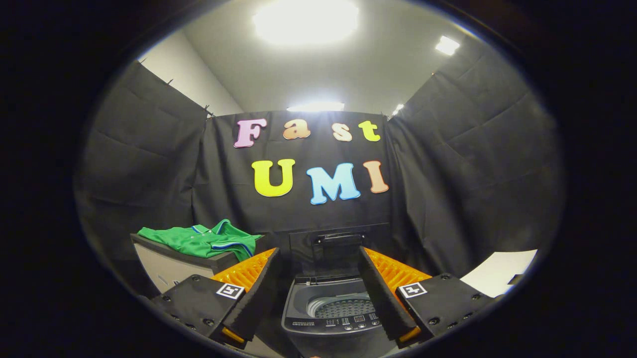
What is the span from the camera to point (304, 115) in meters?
1.338

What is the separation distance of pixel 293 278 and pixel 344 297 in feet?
0.653

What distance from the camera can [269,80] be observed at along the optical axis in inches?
52.28

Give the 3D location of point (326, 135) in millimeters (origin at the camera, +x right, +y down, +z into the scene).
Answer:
(34, -471, 1281)

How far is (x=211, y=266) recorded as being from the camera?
19.4 cm

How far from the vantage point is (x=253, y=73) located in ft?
3.854

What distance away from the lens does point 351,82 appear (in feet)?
4.564

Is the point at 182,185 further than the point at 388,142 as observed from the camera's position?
No

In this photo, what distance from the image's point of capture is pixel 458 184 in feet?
2.337

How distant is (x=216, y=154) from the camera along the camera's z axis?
1002 millimetres

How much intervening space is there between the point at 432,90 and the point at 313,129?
1.068 m

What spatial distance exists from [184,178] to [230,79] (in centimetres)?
134.6

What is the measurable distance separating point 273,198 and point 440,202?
1109 mm

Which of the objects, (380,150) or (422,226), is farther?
(380,150)

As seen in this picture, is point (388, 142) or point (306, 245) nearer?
point (306, 245)

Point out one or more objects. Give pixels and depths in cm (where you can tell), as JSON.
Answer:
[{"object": "washing machine lid", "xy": [339, 246], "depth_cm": 50.3}, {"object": "small top-loading washing machine", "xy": [334, 318]}, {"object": "pale cabinet", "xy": [161, 266]}, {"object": "green shirt", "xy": [201, 239]}]

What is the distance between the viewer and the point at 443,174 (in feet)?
2.757

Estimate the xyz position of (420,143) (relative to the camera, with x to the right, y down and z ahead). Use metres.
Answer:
(0.768, -0.380, 1.060)
